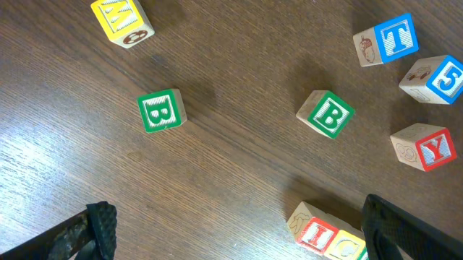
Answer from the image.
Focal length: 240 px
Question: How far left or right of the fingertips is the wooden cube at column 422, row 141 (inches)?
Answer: 6.5 inches to the right

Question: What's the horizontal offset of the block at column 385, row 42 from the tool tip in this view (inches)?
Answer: 4.8 inches to the right

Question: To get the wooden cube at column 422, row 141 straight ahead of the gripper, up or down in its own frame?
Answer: down

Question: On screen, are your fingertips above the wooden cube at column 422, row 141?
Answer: no

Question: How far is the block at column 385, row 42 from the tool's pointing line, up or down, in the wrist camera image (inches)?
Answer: 2.1 inches up

